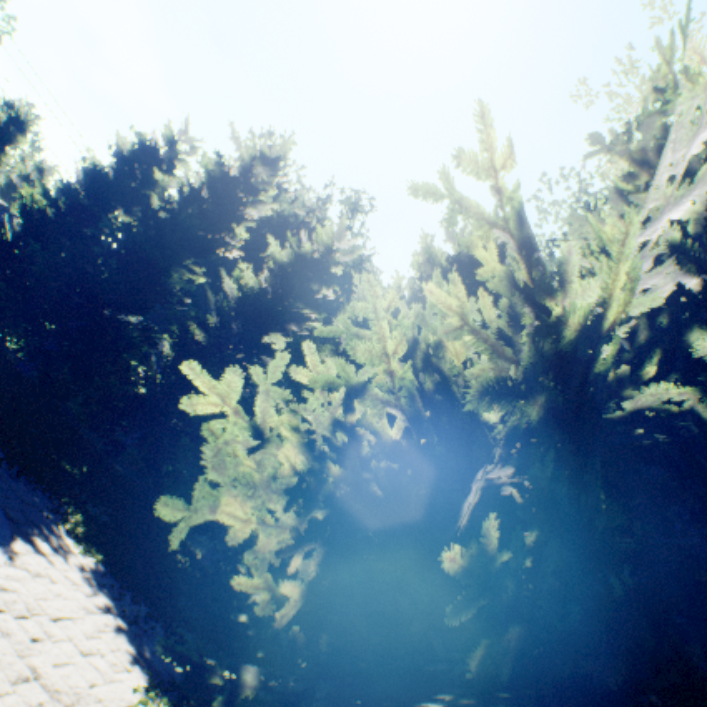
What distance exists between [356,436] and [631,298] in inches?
123

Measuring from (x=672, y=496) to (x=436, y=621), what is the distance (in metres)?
2.90

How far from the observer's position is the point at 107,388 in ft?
59.6

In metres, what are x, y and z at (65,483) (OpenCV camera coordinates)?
(-6.78, 3.11, 13.18)

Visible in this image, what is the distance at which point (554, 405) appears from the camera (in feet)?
10.3

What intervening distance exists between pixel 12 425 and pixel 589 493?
14417 mm

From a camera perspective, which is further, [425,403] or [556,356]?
[425,403]

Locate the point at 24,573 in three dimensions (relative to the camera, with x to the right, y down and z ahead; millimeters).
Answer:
(-4745, 3204, 8070)

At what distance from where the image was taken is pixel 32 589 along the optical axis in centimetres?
783

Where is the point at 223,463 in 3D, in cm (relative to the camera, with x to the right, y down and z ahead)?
(-128, 111, 545)

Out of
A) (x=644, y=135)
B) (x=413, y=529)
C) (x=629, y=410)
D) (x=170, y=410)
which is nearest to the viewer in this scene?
(x=629, y=410)

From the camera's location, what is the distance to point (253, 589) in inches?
279

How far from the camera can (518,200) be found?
237 inches

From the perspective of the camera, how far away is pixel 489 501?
23.7 ft

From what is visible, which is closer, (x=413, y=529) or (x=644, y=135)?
(x=413, y=529)

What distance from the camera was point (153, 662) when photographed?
8607 mm

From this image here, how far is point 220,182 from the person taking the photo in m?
22.0

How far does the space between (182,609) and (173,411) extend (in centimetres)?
742

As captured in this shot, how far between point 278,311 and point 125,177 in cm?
1005

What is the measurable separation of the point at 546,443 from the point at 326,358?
14.6 meters

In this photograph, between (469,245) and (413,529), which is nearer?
(413,529)

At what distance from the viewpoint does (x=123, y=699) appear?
7.10 m

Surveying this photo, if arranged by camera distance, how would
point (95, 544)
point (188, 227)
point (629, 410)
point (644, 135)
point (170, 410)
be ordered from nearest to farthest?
point (629, 410)
point (644, 135)
point (95, 544)
point (170, 410)
point (188, 227)
